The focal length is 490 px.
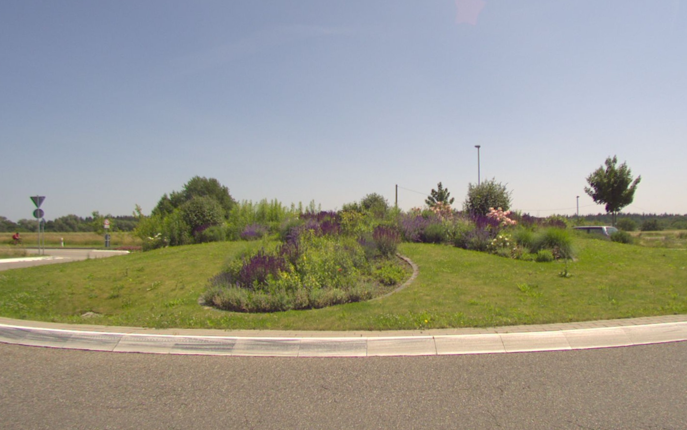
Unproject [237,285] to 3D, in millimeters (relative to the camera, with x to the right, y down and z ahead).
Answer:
(-1763, 1146, 8176)

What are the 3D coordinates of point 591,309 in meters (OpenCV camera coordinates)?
(3.44, 1.27, 6.59)

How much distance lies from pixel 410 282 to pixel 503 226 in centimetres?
424

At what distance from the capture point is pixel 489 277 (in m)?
9.09

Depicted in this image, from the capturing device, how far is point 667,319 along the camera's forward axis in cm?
606

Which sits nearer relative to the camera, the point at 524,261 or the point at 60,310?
the point at 60,310

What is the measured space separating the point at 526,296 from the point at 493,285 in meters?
0.92

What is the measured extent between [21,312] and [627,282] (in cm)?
1010

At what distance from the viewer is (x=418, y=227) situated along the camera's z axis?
13.9m

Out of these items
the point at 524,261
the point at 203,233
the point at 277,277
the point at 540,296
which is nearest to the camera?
the point at 540,296

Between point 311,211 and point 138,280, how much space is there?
32.2ft

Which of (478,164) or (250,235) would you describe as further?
(478,164)

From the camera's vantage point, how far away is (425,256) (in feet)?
37.3

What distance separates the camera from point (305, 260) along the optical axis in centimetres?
874

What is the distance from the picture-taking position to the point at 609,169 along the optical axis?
126 feet

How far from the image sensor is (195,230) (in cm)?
1830

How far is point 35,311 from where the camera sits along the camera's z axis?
8.97 meters

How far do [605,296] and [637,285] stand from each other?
4.63 ft

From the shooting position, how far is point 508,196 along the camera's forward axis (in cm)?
1688

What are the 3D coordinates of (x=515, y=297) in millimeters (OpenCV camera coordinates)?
(2739, 1268, 7629)

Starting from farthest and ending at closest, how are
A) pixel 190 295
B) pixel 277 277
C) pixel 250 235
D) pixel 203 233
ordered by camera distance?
1. pixel 203 233
2. pixel 250 235
3. pixel 190 295
4. pixel 277 277

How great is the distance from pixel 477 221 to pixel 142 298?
8.89 metres
